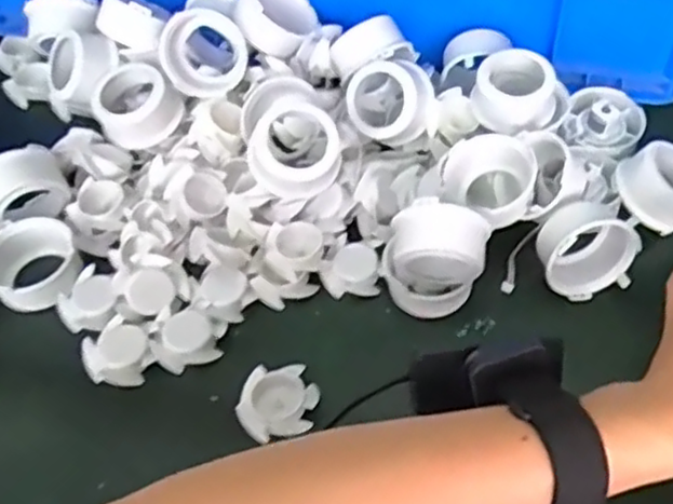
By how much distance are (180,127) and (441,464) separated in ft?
1.04

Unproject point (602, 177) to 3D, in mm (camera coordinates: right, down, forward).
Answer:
(167, -47, 447)

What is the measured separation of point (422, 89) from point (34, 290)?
0.844 ft

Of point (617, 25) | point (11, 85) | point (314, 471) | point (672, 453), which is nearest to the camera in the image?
point (314, 471)

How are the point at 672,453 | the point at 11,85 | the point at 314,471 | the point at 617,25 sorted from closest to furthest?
the point at 314,471 → the point at 672,453 → the point at 617,25 → the point at 11,85

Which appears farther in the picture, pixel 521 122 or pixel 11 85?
pixel 11 85

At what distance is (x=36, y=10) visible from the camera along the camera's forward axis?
1.750 ft

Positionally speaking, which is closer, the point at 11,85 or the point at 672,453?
the point at 672,453

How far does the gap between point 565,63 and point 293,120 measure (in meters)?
0.19

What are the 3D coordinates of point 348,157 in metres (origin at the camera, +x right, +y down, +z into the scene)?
(0.008, -0.061, 0.472)

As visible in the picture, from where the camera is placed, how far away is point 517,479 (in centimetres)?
26.4

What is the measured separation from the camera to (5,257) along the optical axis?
46.7 centimetres

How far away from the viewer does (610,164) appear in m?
0.46

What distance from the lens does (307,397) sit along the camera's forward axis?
396mm

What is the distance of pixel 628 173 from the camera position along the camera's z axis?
0.43 m

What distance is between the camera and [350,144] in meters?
0.47

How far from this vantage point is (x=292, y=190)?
0.43 meters

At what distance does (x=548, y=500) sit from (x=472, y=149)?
228 mm

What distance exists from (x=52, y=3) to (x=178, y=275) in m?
0.23

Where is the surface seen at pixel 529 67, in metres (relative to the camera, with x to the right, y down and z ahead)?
(0.123, -0.118, 0.457)

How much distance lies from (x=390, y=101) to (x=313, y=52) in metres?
0.06

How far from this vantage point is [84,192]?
47.5 cm

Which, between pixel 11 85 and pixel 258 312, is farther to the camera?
pixel 11 85
